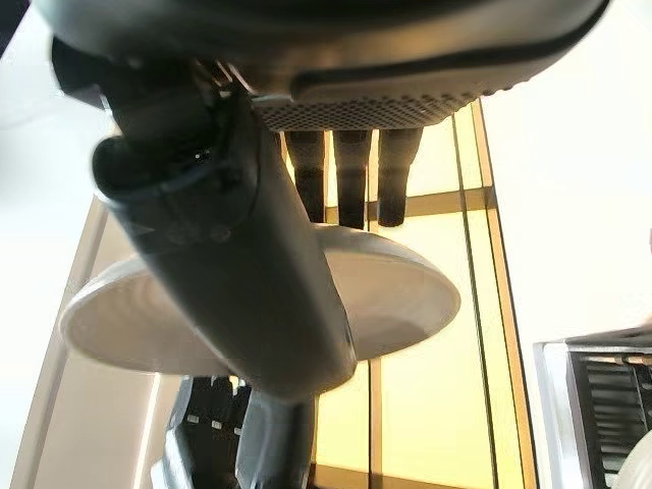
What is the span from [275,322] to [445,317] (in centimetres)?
14.3

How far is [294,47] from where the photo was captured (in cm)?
4.5

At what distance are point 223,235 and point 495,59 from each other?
5.7 centimetres

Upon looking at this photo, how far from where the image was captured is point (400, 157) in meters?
0.134

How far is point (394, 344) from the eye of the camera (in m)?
0.214

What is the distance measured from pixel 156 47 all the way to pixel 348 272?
10.8 centimetres

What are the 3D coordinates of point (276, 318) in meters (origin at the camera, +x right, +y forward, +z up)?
(-0.011, 0.067, -0.014)

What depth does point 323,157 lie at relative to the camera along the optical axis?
129mm

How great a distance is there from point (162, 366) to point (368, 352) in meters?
0.133

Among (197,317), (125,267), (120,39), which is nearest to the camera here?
(120,39)

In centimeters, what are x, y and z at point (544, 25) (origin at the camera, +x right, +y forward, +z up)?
(3.6, 5.0, 3.8)

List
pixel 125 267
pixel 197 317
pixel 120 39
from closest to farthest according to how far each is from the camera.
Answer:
pixel 120 39 → pixel 197 317 → pixel 125 267

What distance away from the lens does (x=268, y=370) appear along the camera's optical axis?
0.248 feet

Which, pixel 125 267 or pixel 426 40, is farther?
pixel 125 267

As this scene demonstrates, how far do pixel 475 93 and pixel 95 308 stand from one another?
15.9cm

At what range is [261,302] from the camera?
63mm

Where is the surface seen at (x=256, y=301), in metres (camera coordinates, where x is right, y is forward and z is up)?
(-0.014, 0.062, -0.009)

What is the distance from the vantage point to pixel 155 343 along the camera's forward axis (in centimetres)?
16.5

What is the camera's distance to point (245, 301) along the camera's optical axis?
61 mm

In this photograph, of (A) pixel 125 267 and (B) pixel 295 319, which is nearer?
(B) pixel 295 319

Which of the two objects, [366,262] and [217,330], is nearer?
[217,330]

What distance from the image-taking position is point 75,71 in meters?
0.044

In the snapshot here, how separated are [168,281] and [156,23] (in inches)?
1.57
